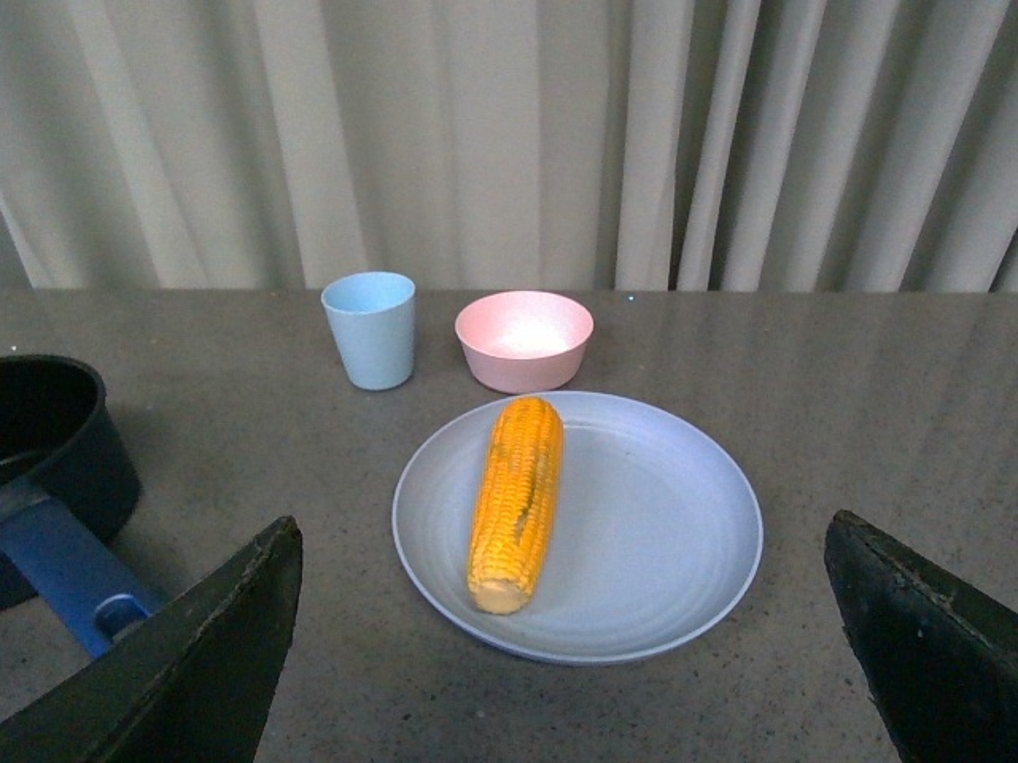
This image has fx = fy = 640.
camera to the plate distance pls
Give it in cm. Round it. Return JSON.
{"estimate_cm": 39}

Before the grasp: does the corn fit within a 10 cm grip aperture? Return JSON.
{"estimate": true}

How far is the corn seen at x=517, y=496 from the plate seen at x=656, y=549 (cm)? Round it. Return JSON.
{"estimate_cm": 10}

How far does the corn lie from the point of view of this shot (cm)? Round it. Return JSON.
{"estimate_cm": 37}

